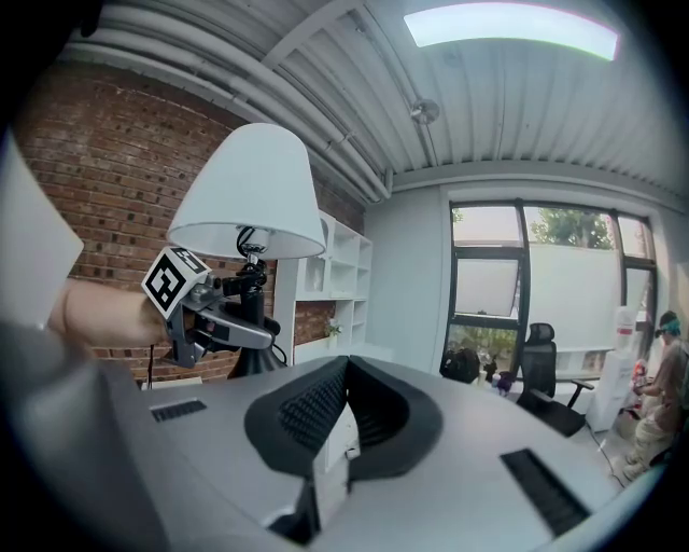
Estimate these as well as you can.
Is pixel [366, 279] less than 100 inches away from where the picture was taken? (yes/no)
yes
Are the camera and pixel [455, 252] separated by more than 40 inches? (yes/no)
yes
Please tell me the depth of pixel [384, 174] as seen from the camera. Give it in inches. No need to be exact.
77 inches
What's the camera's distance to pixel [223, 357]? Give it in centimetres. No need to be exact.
86 centimetres
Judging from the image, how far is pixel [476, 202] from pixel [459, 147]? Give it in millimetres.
780 millimetres
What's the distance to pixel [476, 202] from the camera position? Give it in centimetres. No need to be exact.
170 centimetres
